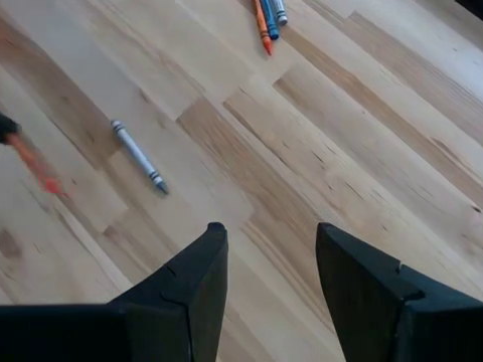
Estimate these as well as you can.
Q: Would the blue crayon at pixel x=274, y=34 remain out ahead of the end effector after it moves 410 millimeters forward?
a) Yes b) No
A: b)
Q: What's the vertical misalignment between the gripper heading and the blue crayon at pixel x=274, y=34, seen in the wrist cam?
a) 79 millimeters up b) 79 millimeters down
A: a)
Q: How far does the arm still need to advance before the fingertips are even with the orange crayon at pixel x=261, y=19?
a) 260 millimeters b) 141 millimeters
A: a)
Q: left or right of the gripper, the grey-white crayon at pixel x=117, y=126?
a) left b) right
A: a)
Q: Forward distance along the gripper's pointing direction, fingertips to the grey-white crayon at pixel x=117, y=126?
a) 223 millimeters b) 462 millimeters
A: a)
